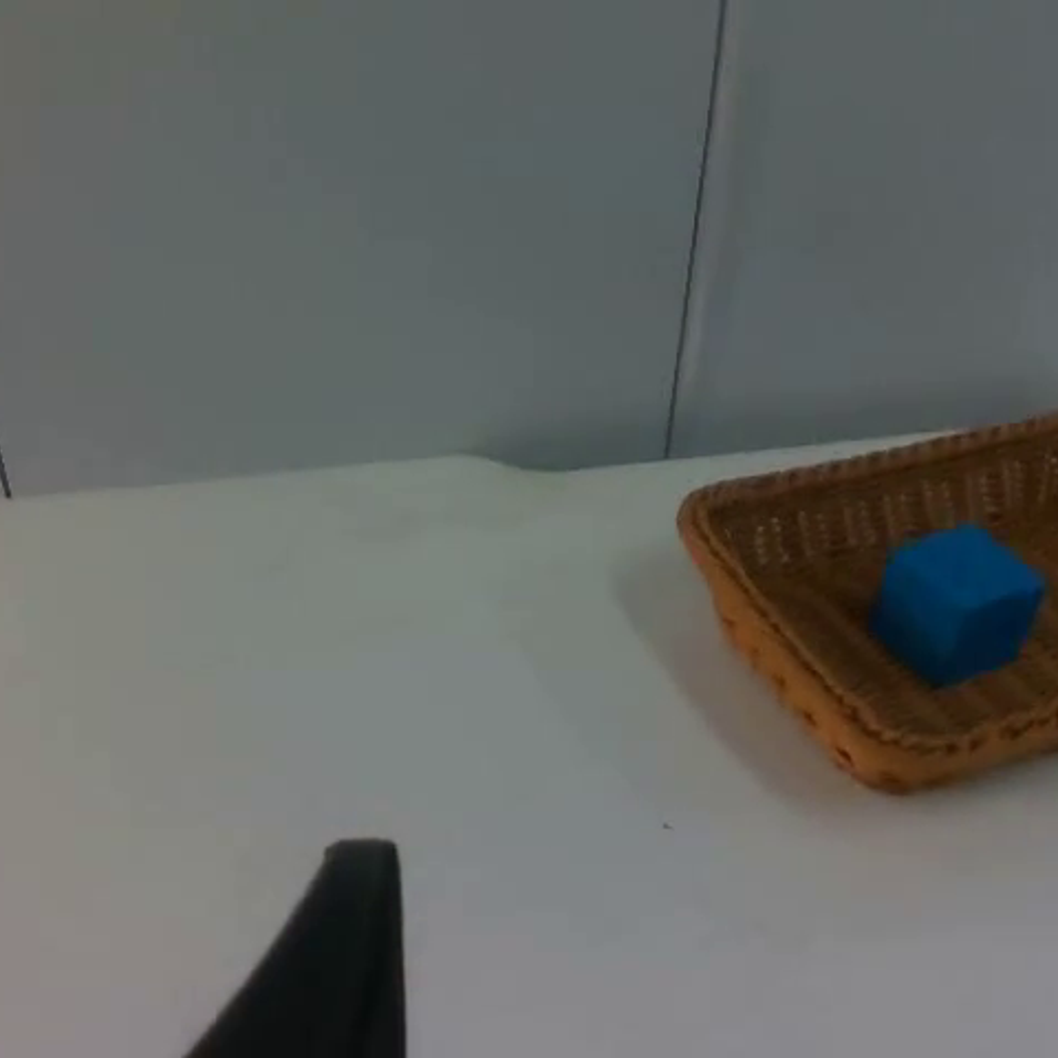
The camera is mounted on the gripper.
The basket @ (x=792, y=545) sits toward which compass direction, west or east, if this photo was taken with the camera level and looking north? Answer: East
If the blue cube @ (x=959, y=600) is the target, which direction of camera turn would correct the aim, right or left? Answer: Right
